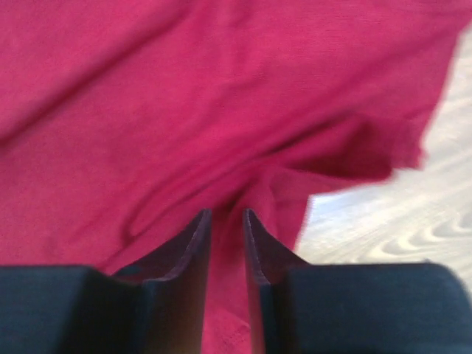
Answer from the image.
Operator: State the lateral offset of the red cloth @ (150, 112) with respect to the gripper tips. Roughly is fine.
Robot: It's 4 cm to the left.
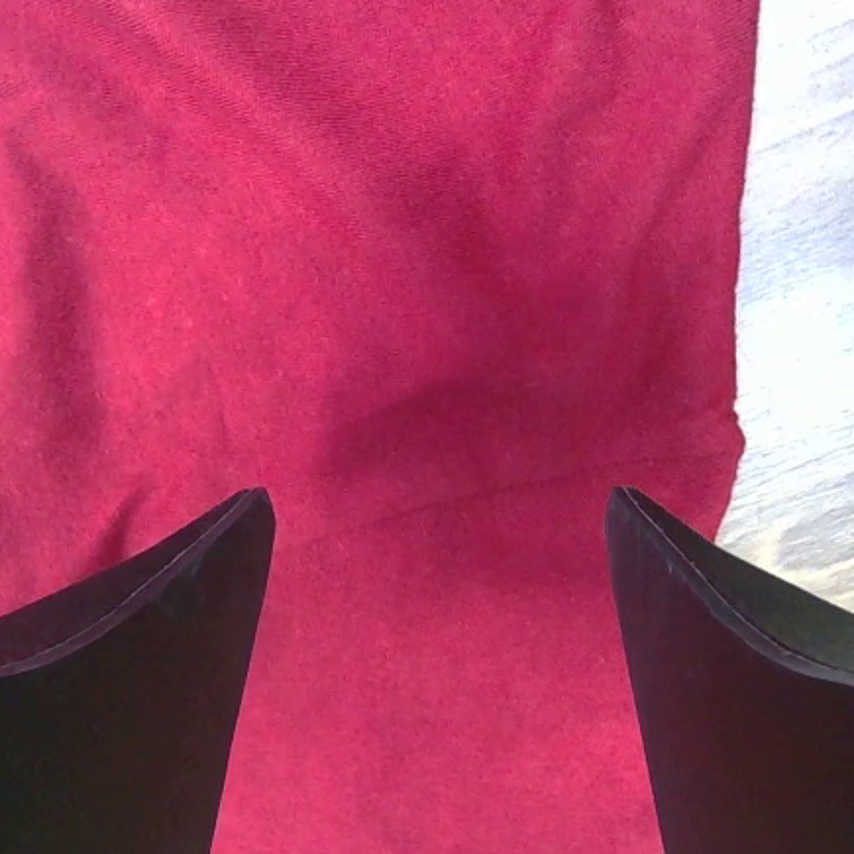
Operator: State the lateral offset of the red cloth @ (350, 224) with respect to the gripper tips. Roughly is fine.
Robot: It's 2 cm to the left.
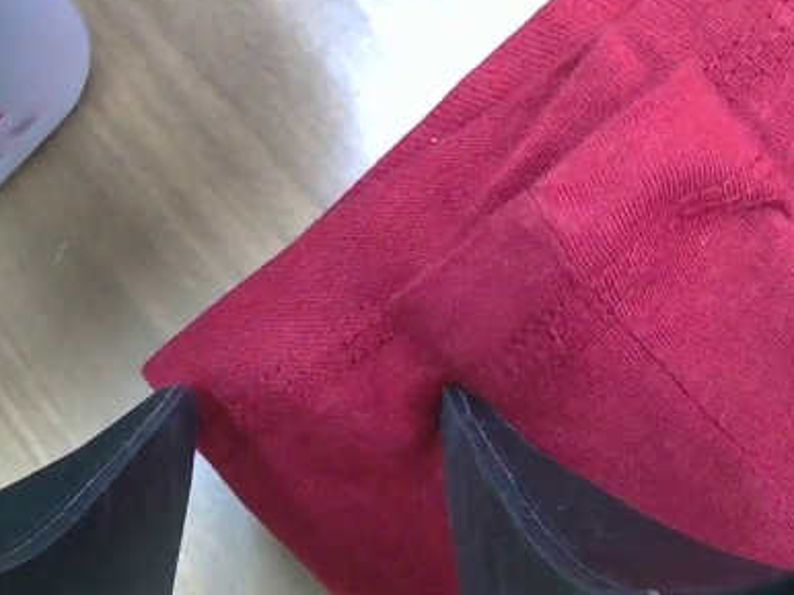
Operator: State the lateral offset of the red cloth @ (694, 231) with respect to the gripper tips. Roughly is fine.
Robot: It's 7 cm to the right.
